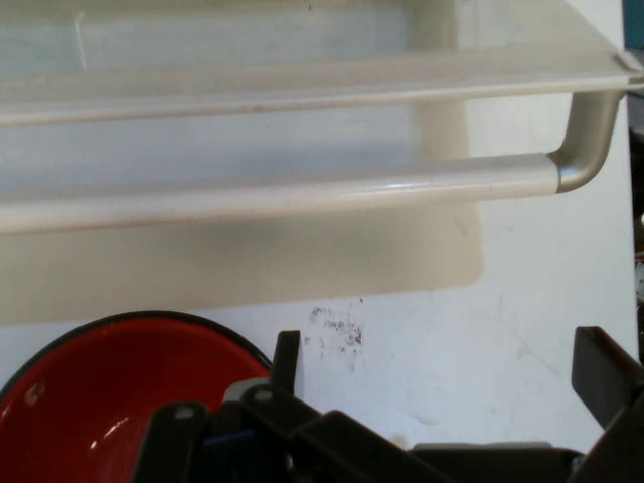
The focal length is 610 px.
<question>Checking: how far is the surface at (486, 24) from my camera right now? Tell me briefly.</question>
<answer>Roughly 44.7 centimetres.</answer>
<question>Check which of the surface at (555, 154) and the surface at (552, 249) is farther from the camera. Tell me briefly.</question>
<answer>I think the surface at (552, 249).</answer>
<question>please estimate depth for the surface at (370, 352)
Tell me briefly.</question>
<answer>The camera is 36.3 centimetres from the surface at (370, 352).</answer>
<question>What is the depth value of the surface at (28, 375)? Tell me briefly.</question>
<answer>Roughly 29.4 centimetres from the viewpoint.</answer>
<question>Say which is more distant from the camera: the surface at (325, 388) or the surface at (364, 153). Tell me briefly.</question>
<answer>Farther: the surface at (364, 153)</answer>
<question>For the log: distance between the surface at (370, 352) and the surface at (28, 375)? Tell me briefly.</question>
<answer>18.3 centimetres</answer>
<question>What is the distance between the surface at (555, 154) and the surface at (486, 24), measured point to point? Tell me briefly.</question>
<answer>Estimated: 19.3 centimetres.</answer>
